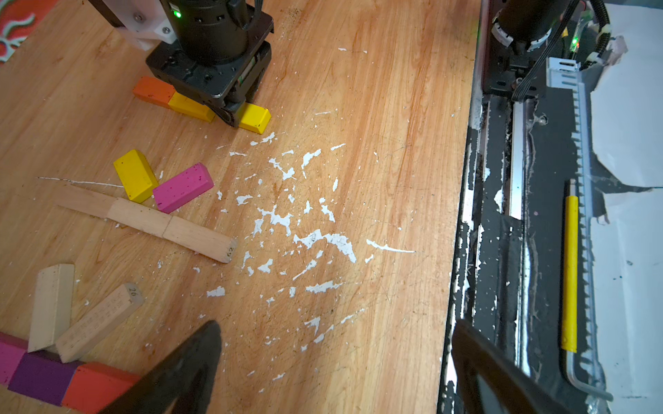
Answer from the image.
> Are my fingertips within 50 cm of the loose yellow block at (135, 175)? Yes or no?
Yes.
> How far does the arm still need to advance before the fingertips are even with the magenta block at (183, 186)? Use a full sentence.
The forward offset of the magenta block at (183, 186) from the gripper's fingertips along the gripper's pointing direction is 18.2 cm.
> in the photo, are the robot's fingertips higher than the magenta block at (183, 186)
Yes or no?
No.
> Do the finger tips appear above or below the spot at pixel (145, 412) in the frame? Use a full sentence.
The finger tips appear above the spot at pixel (145, 412) in the frame.
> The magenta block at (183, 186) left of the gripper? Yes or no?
Yes.
